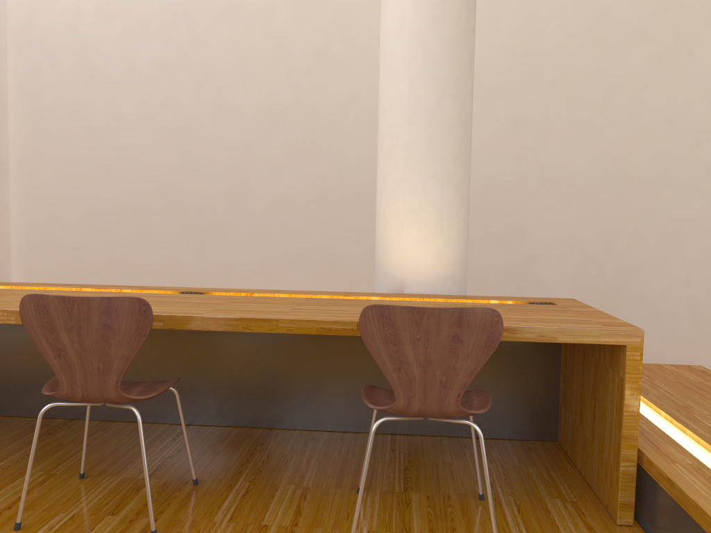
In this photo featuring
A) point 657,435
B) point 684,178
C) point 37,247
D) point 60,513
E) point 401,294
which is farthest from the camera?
point 37,247

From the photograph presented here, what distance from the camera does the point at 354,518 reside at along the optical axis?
1.72 meters

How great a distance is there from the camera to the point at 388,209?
2.71 metres

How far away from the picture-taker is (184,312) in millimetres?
1982

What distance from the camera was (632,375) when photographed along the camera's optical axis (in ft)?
6.06

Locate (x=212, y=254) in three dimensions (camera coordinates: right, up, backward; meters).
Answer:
(-1.04, 0.09, -4.50)

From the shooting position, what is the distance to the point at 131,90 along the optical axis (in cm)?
446

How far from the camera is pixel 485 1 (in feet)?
13.9

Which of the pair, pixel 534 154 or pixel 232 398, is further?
pixel 534 154

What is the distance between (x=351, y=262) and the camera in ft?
14.5

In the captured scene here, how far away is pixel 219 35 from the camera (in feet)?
14.4

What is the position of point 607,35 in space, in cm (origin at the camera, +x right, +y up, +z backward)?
(171, 157, -419)

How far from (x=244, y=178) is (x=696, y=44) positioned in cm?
324

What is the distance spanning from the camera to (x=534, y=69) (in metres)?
4.24

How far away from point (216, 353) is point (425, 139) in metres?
1.30

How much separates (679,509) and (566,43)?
341cm

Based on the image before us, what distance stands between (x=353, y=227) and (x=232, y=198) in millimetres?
904

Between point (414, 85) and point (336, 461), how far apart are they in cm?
156

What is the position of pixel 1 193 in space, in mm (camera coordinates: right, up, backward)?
(-2586, 534, -4492)

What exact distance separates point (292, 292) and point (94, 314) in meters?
0.99

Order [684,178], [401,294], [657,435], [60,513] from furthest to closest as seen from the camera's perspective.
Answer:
[684,178], [401,294], [657,435], [60,513]

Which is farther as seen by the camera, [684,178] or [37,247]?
[37,247]

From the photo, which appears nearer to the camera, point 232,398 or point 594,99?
point 232,398
